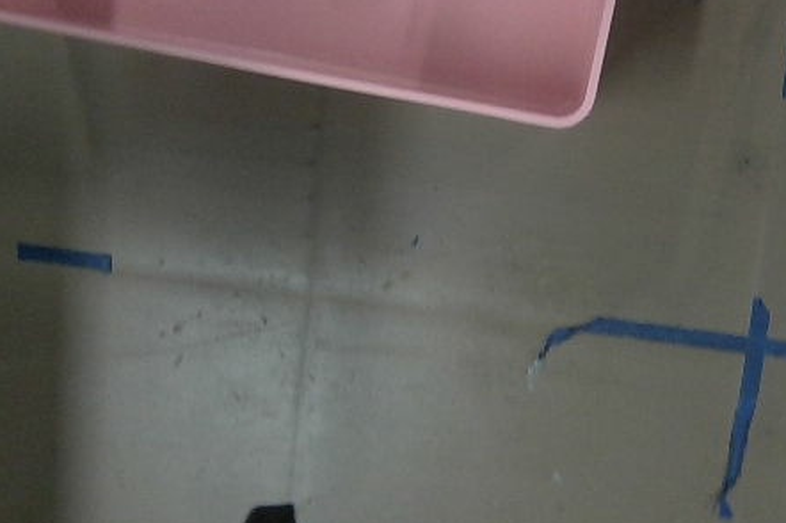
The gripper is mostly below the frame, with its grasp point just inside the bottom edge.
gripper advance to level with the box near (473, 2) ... 30.4 centimeters
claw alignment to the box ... left 1.8 centimeters, up 14.3 centimeters
